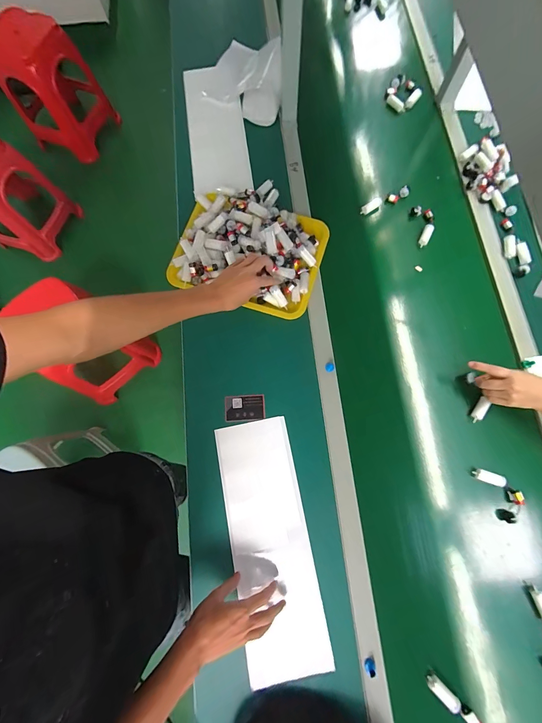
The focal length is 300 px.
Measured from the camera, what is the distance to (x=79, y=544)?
29.4cm

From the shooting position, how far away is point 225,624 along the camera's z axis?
45.6 centimetres

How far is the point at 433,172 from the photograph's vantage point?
81.7 centimetres

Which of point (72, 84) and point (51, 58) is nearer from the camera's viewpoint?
point (51, 58)

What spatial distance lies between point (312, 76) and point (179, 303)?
73.4 centimetres

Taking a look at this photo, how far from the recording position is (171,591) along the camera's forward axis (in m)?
0.42

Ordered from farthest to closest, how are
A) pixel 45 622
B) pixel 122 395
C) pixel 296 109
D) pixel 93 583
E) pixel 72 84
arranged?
pixel 72 84 > pixel 122 395 > pixel 296 109 > pixel 93 583 > pixel 45 622

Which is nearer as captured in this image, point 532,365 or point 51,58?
point 532,365

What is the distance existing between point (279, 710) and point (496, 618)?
446 millimetres

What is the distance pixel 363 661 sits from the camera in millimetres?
526

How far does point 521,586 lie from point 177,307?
2.721 feet

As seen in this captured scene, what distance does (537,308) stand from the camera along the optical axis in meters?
0.69

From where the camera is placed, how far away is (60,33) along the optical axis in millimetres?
1572

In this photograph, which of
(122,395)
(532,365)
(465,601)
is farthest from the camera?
(122,395)

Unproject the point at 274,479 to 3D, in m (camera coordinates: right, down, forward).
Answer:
(0.007, 0.241, 0.611)

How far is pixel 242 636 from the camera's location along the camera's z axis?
466mm

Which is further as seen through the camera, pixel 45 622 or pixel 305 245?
pixel 305 245

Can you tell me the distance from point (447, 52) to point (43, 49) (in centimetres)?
184.1

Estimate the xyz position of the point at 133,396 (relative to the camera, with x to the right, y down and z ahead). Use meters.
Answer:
(-0.664, 0.169, 1.444)

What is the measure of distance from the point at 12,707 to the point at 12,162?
6.710ft

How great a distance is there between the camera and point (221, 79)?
87.6 cm

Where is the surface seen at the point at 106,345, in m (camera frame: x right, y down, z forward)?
(-0.221, -0.022, 0.401)

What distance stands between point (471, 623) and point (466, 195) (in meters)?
0.95
